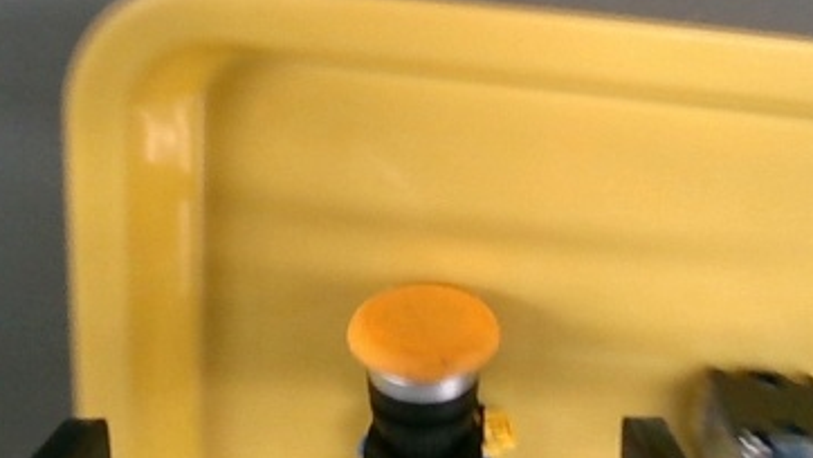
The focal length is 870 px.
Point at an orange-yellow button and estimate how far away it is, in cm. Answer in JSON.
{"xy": [416, 331], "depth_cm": 22.4}
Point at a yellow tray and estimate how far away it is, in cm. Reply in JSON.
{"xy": [665, 200], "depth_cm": 23.2}
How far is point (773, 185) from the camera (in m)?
0.23
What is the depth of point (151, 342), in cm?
23.5
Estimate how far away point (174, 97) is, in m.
0.22
